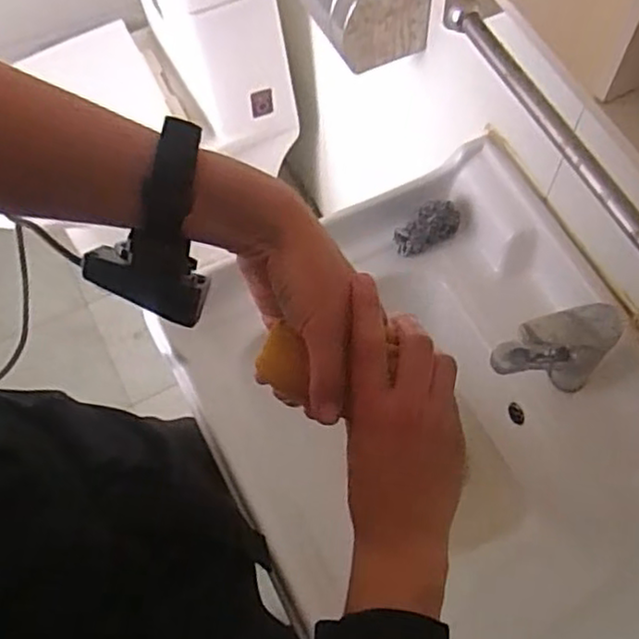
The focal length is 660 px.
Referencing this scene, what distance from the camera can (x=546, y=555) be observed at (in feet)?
2.261

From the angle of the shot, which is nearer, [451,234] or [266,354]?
[266,354]

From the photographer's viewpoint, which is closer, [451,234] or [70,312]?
[451,234]

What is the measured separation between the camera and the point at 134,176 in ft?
1.280

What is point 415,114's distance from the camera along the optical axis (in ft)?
4.226

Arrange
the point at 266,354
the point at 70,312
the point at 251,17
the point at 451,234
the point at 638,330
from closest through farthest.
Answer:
the point at 266,354 < the point at 638,330 < the point at 451,234 < the point at 251,17 < the point at 70,312

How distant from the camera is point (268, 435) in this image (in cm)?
75.9

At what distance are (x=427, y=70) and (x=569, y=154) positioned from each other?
2.453 ft

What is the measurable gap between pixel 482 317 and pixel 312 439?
0.821 ft

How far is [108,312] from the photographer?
5.224 feet

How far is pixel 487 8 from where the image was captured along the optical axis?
643 mm

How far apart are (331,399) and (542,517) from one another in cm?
42.5

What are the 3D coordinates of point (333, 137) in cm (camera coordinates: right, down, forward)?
(3.4, -36.0, 138.4)

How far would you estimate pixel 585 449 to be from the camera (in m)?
0.714

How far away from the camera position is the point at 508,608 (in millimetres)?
659

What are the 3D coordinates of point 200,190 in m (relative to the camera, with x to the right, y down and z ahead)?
(-0.068, -0.074, 0.409)

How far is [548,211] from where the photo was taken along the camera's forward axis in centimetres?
76.0

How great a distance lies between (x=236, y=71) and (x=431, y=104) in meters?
0.355

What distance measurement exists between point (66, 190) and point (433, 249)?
1.707 ft

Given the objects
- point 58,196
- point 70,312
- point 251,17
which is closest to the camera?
point 58,196

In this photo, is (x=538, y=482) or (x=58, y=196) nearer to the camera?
(x=58, y=196)

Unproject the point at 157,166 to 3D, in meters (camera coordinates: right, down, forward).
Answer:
(-0.092, -0.086, 0.406)

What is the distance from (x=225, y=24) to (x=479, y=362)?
28.82 inches
